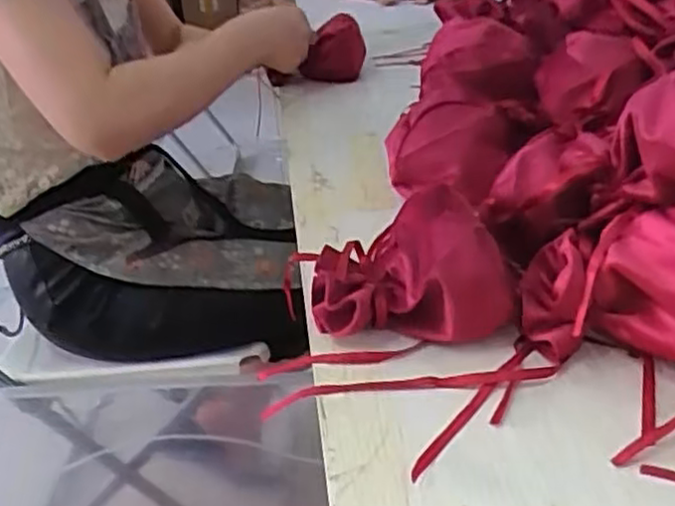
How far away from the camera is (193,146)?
2796 millimetres

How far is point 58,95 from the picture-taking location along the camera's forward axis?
2.478 feet

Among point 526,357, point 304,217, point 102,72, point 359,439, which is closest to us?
point 359,439

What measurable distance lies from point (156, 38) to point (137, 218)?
0.483 metres

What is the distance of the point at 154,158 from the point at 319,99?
245 millimetres

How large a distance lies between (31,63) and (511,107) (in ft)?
1.600

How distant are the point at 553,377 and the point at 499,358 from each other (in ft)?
0.108

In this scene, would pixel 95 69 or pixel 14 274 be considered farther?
pixel 14 274

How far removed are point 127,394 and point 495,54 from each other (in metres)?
0.631

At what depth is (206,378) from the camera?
95.7cm

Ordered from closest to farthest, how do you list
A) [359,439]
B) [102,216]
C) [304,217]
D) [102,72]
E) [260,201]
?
[359,439] < [304,217] < [102,72] < [102,216] < [260,201]

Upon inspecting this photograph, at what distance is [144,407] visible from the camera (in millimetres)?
963

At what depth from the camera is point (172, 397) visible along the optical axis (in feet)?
3.165

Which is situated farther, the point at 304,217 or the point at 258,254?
the point at 258,254

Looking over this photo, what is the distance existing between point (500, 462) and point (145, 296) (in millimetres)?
657

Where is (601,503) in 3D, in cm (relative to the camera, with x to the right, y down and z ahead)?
(12.5, 11.8, 35.0)

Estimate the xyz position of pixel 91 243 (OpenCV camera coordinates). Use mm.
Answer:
(-312, -13, 927)

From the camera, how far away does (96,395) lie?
0.965 meters

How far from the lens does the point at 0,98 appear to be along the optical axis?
84.2 cm

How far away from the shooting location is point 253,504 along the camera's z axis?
1.120m

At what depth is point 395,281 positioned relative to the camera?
469 millimetres

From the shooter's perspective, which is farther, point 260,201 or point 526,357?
point 260,201

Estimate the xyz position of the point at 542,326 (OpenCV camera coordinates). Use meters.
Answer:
(0.121, 0.043, 0.436)
